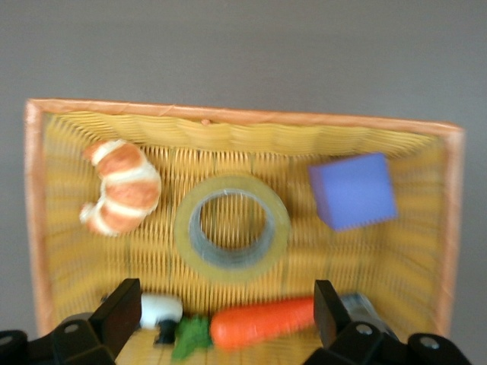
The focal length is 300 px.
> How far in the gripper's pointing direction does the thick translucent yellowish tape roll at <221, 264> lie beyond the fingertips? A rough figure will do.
roughly 5 in
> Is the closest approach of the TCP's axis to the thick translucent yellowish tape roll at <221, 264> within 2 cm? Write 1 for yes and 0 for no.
0
